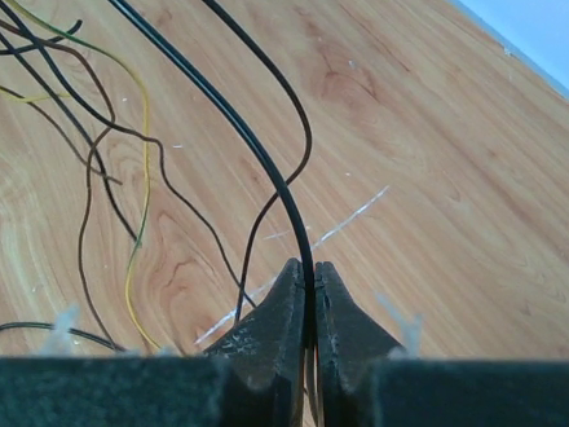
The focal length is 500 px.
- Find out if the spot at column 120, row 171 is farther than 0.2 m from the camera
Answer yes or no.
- yes
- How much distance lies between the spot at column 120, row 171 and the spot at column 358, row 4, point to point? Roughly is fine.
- 0.27 m
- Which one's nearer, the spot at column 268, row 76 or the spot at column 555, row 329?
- the spot at column 555, row 329
